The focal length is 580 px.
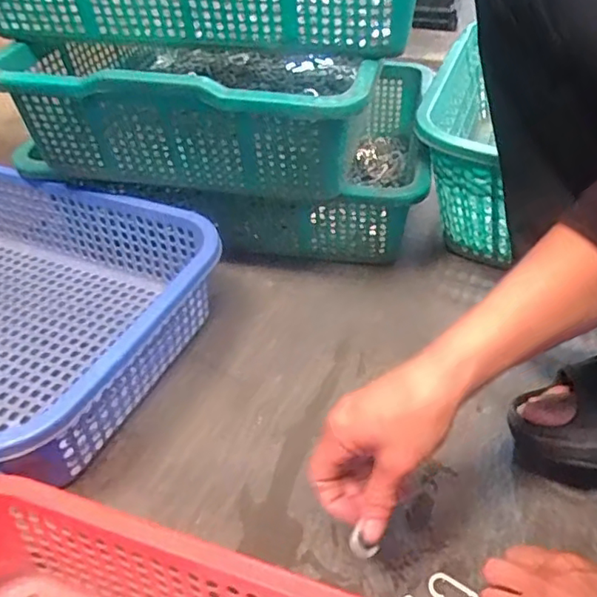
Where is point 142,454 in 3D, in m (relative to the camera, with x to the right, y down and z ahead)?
(-0.135, 0.136, 0.536)

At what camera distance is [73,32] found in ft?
1.938

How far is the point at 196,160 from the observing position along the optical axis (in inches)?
22.83

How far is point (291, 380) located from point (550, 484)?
0.251 meters

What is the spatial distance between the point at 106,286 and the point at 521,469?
1.575ft

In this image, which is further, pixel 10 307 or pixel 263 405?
pixel 10 307

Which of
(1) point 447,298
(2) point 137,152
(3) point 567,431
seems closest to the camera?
(3) point 567,431

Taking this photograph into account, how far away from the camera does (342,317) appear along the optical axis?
0.647 meters

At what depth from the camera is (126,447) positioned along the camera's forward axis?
0.541 meters

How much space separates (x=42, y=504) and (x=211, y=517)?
139mm

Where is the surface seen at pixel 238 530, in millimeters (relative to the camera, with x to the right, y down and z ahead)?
(-46, 182, 479)

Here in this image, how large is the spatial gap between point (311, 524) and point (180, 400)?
17.6 cm

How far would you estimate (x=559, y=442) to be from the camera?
0.447 m

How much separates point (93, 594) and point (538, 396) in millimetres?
383

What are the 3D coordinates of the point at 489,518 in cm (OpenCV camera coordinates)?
(15.2, 17.5, 46.4)

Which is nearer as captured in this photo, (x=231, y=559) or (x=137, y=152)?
(x=231, y=559)

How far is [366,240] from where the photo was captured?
67.7 cm

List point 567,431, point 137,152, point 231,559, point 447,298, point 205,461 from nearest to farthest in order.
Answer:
point 231,559 < point 567,431 < point 205,461 < point 137,152 < point 447,298

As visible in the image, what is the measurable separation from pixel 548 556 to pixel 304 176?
0.377 metres

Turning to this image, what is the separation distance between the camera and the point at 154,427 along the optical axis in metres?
0.555

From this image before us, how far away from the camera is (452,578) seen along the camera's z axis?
0.438 meters

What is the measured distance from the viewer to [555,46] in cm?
37.1

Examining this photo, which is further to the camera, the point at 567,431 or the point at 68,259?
the point at 68,259
